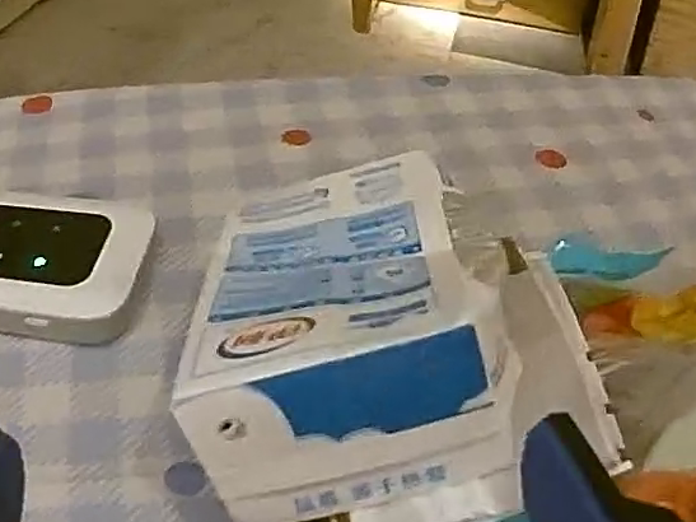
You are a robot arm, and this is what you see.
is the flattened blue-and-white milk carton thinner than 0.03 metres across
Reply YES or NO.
NO
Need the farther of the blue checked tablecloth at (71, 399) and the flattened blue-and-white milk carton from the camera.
The blue checked tablecloth
